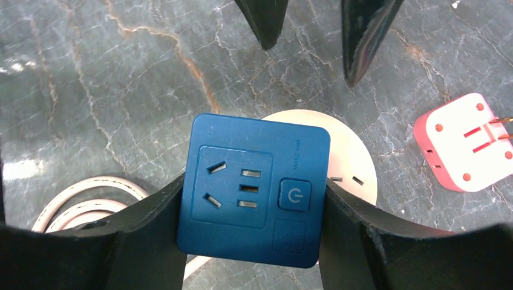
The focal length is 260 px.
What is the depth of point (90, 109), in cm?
20.0
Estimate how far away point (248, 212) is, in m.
0.107
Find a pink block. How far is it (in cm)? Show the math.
Location: (457, 135)
Edges: (444, 104), (488, 186)
Apparent span = sqrt((488 - 444)^2 + (186 - 104)^2) = 93 px
Real span ≈ 6.5 cm
Depth = focal length * real span / apparent span = 260 * 6.5 / 93 = 18.2 cm
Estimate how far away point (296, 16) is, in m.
0.213
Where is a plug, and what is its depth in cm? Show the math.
Location: (253, 193)
Edges: (245, 260), (263, 120)
Apparent span = sqrt((263 - 245)^2 + (260 - 120)^2) = 141 px
Real span ≈ 5.8 cm
Depth = focal length * real span / apparent span = 260 * 5.8 / 141 = 10.7 cm
